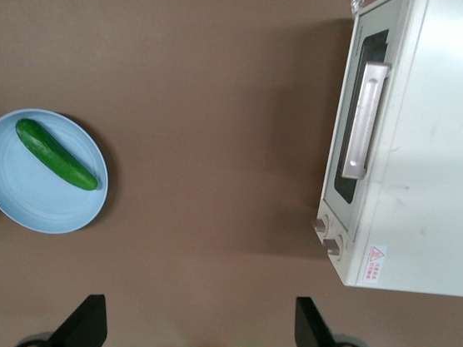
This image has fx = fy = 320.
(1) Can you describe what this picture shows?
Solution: A green cucumber lies on a light blue plate on a brown surface, with a white toaster oven to the right and two dark gripper fingers at the bottom edge.
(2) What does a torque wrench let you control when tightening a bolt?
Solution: How much twisting force is applied
(3) How long does the cucumber at column 55, row 152 measure from end to end in inches?
Solution: approx. 6.3 inches
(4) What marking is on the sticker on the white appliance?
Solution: A red warning triangle
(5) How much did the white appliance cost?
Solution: I can't tell its price from the photo.
